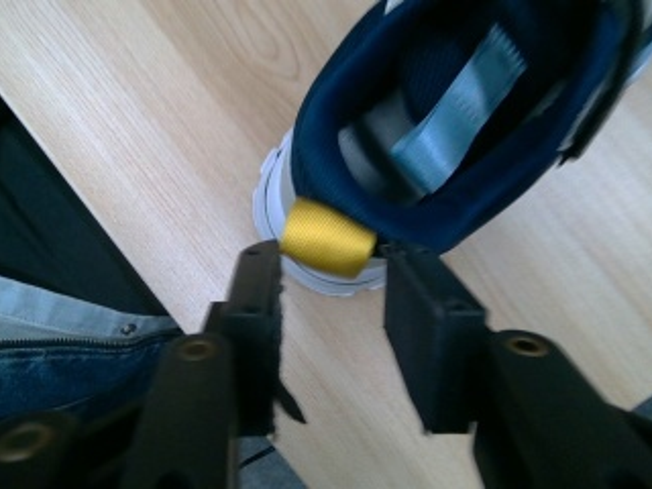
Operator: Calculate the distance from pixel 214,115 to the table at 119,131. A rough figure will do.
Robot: My estimate is 5 cm.
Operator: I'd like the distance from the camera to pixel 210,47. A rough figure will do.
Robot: Its depth is about 21 cm.
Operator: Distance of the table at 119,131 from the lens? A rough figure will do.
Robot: It's 21 cm away.
